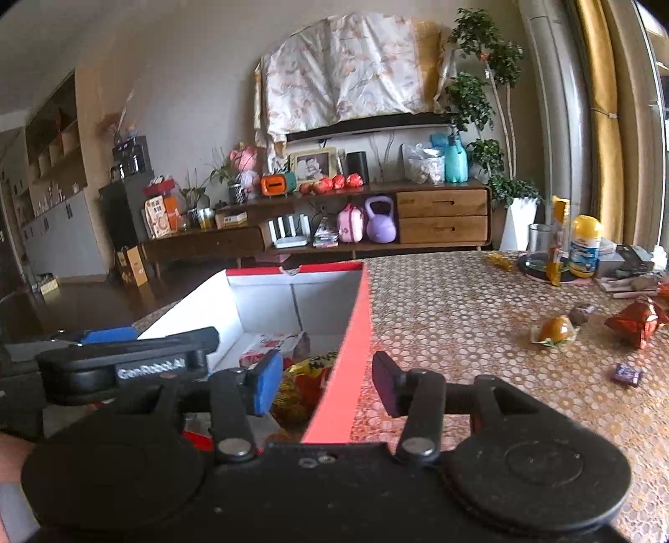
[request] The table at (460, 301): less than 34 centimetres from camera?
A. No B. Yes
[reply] A
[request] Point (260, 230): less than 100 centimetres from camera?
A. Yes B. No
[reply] B
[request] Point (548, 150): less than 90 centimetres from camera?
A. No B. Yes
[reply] A
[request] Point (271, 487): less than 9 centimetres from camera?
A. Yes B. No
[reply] A
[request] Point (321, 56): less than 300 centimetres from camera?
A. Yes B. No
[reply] A
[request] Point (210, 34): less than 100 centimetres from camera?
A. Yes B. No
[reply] B
